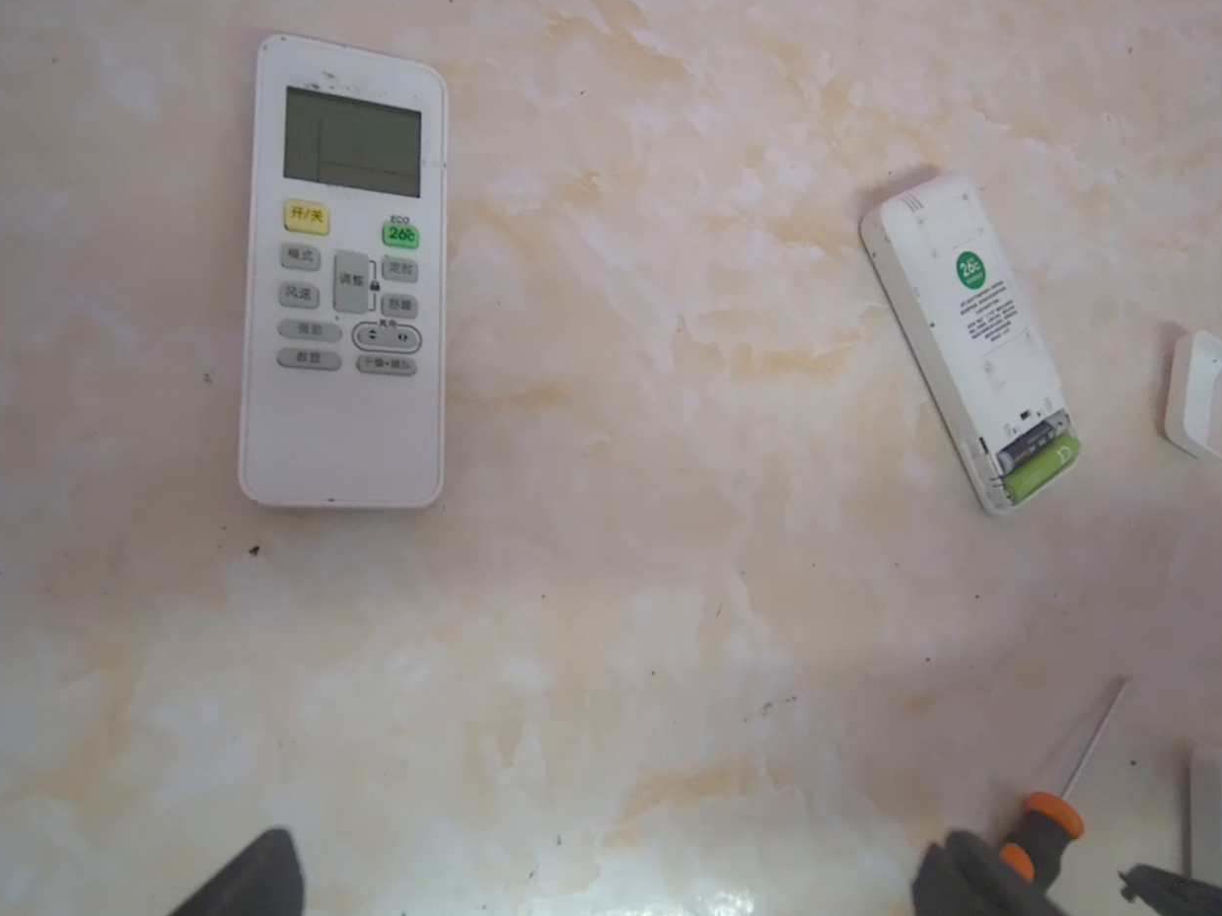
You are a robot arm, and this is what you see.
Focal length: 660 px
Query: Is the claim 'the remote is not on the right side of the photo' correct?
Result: No
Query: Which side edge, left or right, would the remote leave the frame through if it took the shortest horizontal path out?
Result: Right
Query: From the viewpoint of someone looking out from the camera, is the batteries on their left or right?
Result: Right
